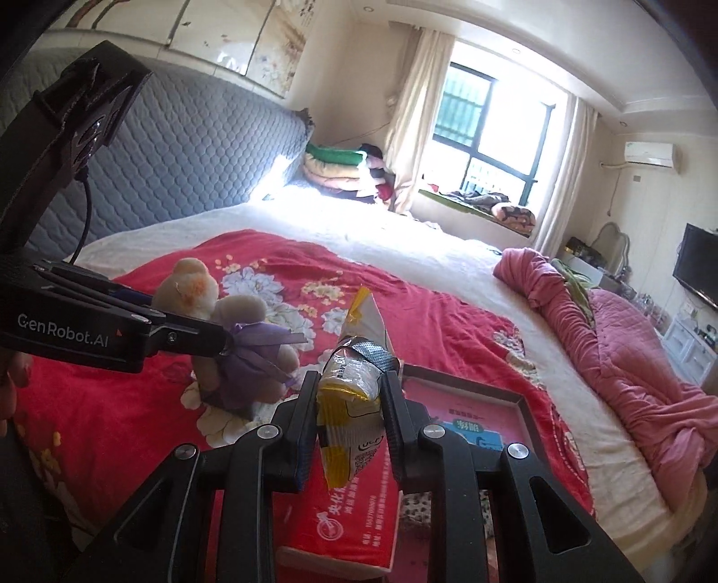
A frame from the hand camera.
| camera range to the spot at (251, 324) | 6.0 inches |
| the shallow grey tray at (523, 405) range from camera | 14.7 inches |
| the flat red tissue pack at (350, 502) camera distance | 6.0 inches |
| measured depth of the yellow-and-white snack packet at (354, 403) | 3.9 inches |
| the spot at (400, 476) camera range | 2.7 inches |
